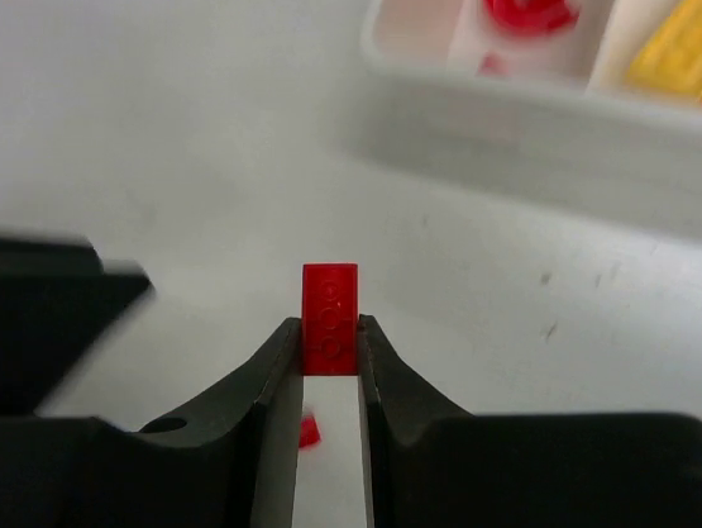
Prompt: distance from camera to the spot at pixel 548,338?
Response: Looks like 10.0 in.

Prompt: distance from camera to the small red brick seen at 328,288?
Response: Looks like 5.8 in.

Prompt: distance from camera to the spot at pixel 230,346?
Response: Looks like 12.1 in.

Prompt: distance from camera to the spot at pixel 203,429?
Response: Looks like 2.8 in.

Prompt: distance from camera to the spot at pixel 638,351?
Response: Looks like 9.6 in.

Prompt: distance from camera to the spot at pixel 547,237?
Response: Looks like 10.2 in.

